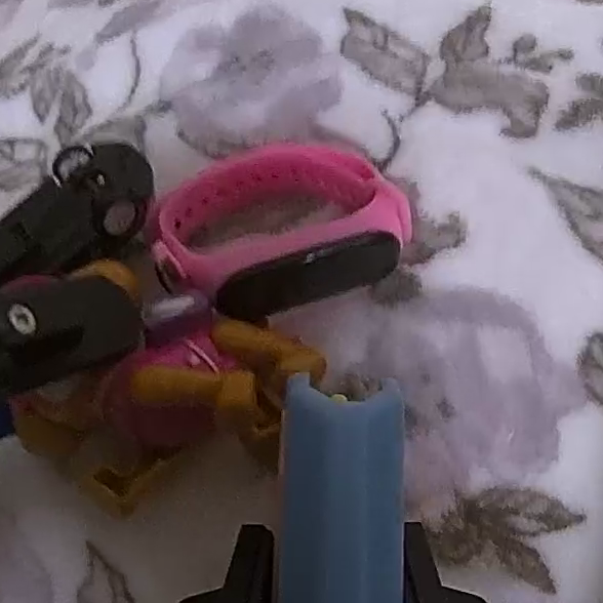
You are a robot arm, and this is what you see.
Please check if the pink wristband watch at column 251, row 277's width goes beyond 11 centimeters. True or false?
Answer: false
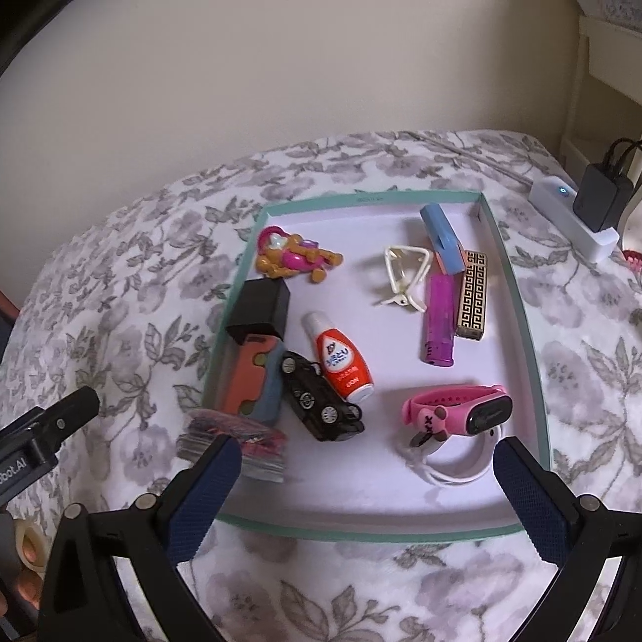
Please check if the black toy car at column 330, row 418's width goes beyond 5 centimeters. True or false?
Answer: false
